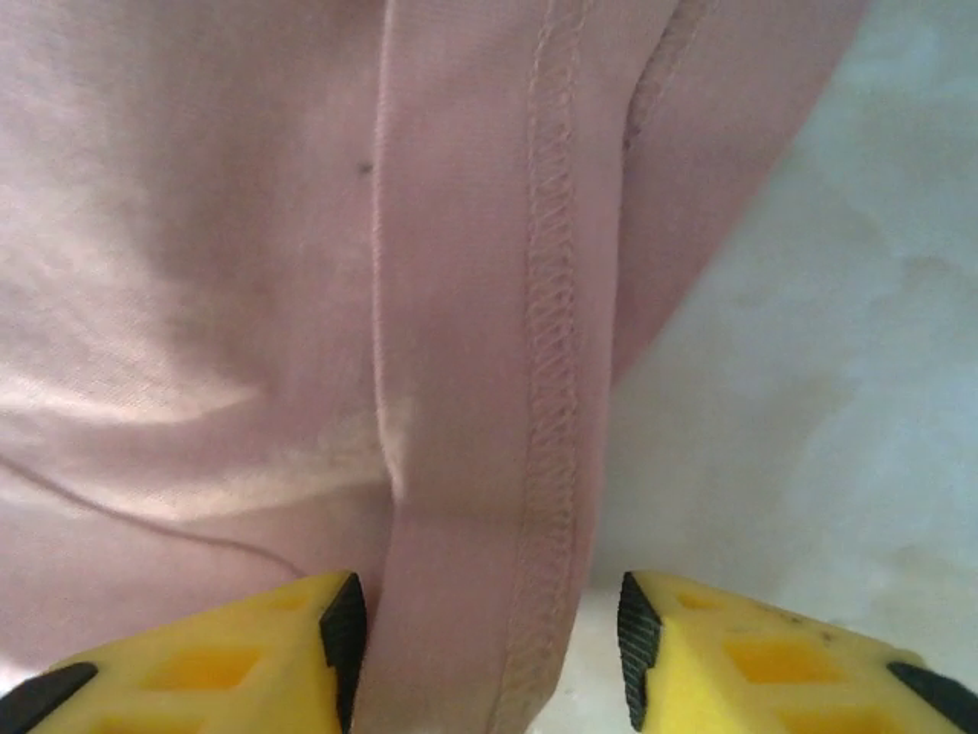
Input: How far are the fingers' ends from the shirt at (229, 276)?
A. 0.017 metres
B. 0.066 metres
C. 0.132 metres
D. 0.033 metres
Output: B.
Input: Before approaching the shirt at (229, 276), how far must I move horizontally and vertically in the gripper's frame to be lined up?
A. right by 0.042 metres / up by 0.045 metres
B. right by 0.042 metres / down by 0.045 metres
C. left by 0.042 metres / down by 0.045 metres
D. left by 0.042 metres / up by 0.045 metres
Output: D.
